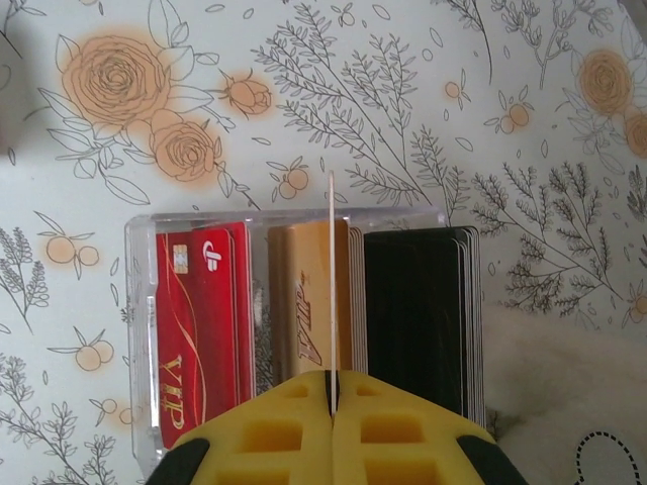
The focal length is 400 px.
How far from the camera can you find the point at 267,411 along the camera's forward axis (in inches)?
2.82

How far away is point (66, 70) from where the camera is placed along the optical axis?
16.7 cm

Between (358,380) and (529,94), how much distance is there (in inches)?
8.19

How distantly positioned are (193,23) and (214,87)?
30mm

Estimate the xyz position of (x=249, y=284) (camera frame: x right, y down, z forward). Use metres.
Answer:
(-0.025, 0.014, 0.130)

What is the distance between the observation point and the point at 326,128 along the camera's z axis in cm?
19.4

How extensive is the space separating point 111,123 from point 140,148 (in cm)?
1.5

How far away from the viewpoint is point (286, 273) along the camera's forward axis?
152mm

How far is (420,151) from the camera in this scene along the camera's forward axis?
20.5cm

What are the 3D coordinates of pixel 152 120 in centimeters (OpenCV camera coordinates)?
(-7.8, -5.4, 17.5)

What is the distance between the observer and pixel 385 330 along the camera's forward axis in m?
0.143

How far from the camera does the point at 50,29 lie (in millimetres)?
166

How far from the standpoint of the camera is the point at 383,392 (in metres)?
0.079

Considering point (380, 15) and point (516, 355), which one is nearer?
point (516, 355)

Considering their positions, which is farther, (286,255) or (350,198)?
(350,198)

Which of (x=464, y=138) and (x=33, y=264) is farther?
(x=464, y=138)

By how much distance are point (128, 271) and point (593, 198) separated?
0.255m
